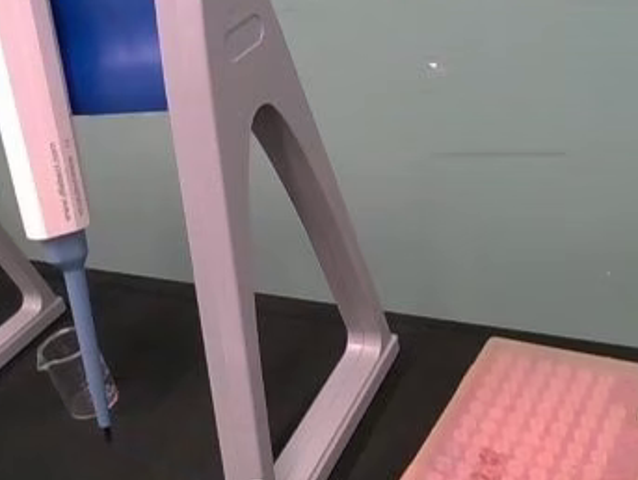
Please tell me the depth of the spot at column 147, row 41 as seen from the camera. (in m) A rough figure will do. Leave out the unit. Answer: 0.28
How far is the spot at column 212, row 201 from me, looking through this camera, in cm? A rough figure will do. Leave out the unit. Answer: 28
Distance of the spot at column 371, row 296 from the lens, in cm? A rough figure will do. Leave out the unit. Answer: 42
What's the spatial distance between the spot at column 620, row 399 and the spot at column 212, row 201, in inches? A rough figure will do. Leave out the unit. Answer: 7
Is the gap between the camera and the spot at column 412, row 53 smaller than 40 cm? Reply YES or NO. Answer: NO
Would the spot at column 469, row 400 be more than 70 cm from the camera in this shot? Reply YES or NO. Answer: NO
